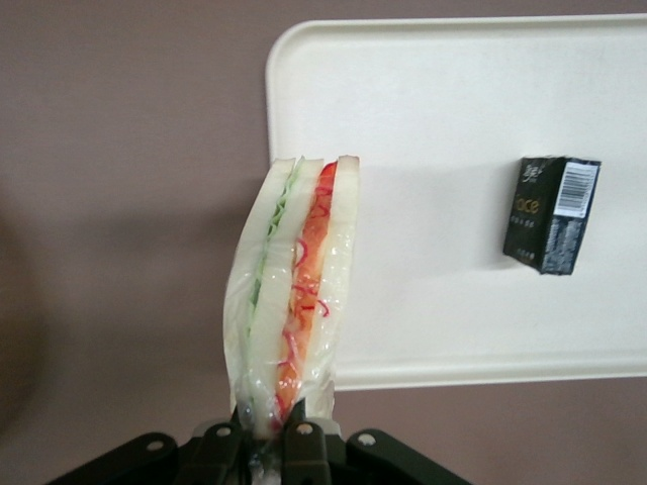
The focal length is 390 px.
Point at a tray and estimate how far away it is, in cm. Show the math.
Location: (455, 101)
Endpoints: (455, 19), (463, 384)
Size in the image = sqrt((463 - 455)**2 + (384 - 19)**2) = 365 px
Real size ~ 27.7 cm
Distance = focal length * real size / size in the image = 390 * 27.7 / 365 = 29.6 cm
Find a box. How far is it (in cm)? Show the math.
Location: (551, 212)
Endpoints: (537, 271), (562, 156)
Size in the image = sqrt((562 - 537)**2 + (271 - 156)**2) = 118 px
Real size ~ 7.3 cm
Distance = focal length * real size / size in the image = 390 * 7.3 / 118 = 24.1 cm
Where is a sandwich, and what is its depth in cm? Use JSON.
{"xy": [294, 304], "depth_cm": 13.3}
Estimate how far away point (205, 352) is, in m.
0.318
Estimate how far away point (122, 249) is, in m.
0.299
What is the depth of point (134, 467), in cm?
9.5
